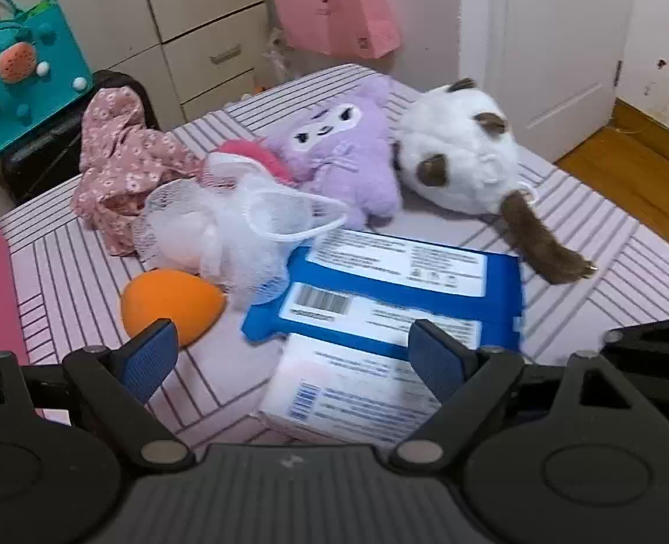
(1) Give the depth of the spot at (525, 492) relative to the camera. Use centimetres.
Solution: Approximately 5.2 centimetres.
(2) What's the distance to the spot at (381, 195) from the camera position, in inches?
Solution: About 9.7 inches.
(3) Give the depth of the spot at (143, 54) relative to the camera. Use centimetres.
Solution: The spot at (143, 54) sits about 92.3 centimetres away.
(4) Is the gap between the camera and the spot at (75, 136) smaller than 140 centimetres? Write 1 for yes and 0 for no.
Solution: 1
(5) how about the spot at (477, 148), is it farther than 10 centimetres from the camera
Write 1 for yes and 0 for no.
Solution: 1
